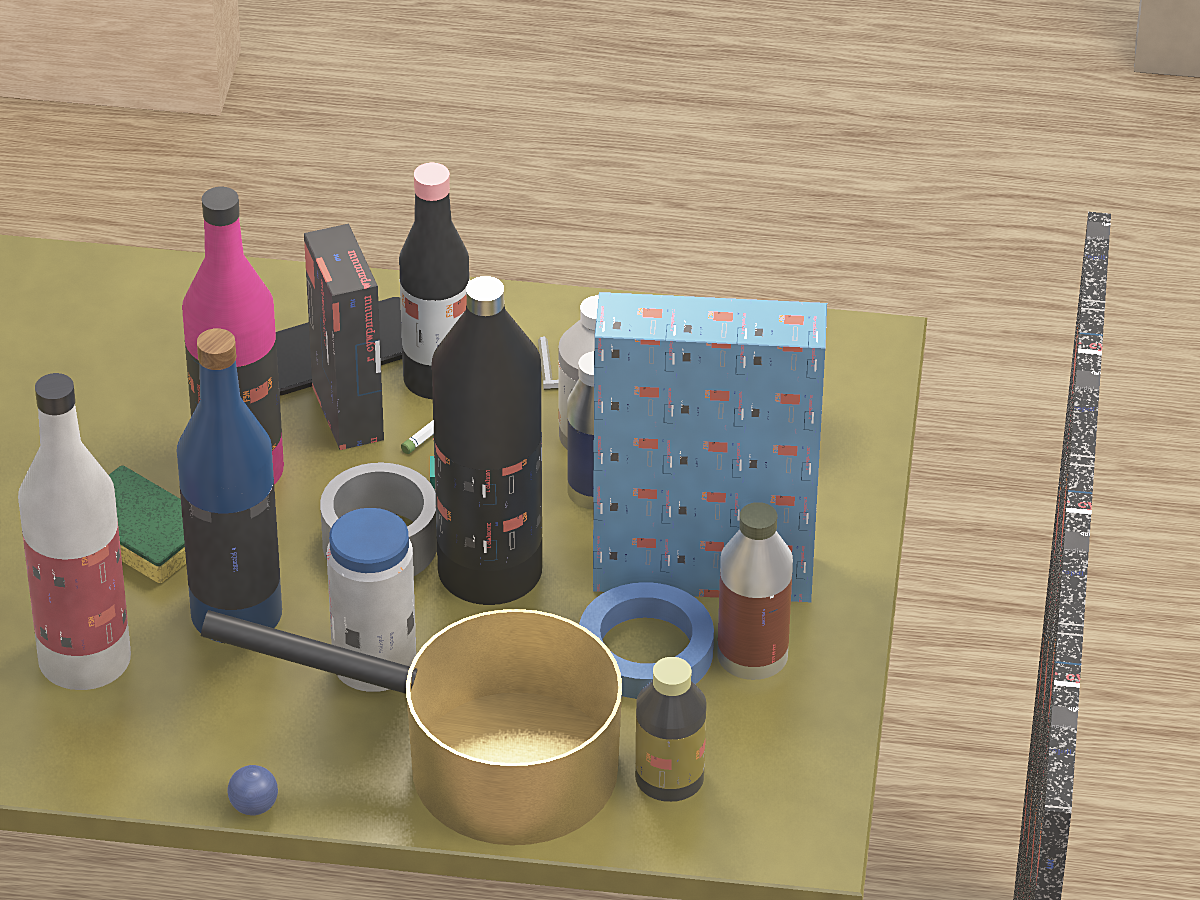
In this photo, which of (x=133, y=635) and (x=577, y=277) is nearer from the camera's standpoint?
(x=133, y=635)

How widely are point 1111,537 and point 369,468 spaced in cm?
137.8

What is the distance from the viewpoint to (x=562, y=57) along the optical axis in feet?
17.611

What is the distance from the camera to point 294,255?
508.7 centimetres

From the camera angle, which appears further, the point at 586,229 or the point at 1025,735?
the point at 586,229

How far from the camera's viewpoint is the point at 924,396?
16.114 ft

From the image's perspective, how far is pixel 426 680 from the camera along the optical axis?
3.403m

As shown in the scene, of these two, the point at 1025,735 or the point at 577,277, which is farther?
the point at 577,277

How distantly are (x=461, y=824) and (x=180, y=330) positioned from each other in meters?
0.653

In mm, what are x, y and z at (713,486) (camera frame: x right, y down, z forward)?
(92, 30, 3469)

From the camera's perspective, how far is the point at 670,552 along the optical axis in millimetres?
3524

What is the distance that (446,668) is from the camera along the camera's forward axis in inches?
134.72

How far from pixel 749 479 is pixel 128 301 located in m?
0.674

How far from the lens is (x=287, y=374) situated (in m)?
3.744

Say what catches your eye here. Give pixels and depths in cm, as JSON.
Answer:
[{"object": "bottle", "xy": [755, 597], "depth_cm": 342.3}, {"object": "ball", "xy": [252, 790], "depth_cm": 335.1}]

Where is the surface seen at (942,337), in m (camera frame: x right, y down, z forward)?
(0.400, -0.132, 4.986)

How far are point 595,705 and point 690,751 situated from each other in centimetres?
11.3

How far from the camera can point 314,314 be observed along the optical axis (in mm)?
3657
